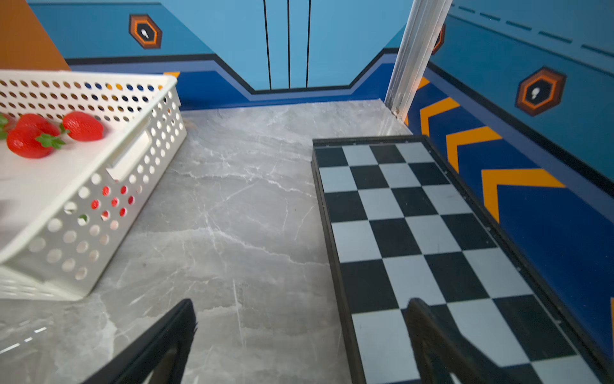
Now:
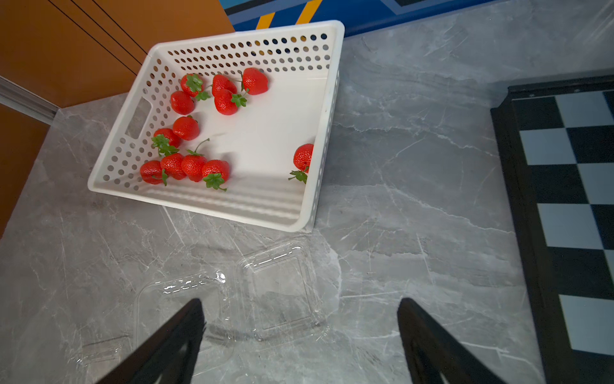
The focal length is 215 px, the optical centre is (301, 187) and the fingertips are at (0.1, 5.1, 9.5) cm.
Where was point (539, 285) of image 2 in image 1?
[344, 315]
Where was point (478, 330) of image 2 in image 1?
out of view
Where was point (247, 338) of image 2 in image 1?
out of view
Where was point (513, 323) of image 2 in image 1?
[330, 379]
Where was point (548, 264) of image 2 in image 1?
[342, 286]
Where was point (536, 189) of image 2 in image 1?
[329, 211]
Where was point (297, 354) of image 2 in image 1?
out of view
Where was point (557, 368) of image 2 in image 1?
out of view
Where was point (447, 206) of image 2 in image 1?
[269, 244]
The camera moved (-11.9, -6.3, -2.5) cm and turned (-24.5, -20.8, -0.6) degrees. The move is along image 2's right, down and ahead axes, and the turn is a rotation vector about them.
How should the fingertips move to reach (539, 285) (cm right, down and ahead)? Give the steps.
Same point in image 1: (344, 315)
Lens distortion: small
Without the rotation = (344, 315) rotated by (24.5, 20.8, 0.6) degrees = (422, 220)
Shift in x = 422 - 539 = -117 px
Pixels from centre = 422 - 301 = 121 px
Depth = (focal length × move right - pixels from centre × move ahead) / shift = (215 × (-11.9) - 121 × (-2.5)) / (-117) = (-2558.5 - (-302.5)) / (-117) = -2256 / (-117) = 19.3 cm
Right of the camera ≈ 21.4 cm
Down from the camera ≈ 8.2 cm
From the fingertips = (right, down, depth) - fingertips = (21.4, 8.2, 19.3) - (0.1, 5.1, 9.5) = (21.3, 3.1, 9.8) cm
Between the fingers? no
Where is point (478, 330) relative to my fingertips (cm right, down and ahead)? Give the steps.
Same point in image 1: out of view, so can't triangulate
Estimated depth ≈ 21.0 cm
Right of the camera ≈ 17.3 cm
Down from the camera ≈ 13.0 cm
From the fingertips = (right, down, depth) - fingertips = (17.3, 13.0, 21.0) - (0.1, 5.1, 9.5) = (17.2, 7.9, 11.5) cm
Between the fingers? no
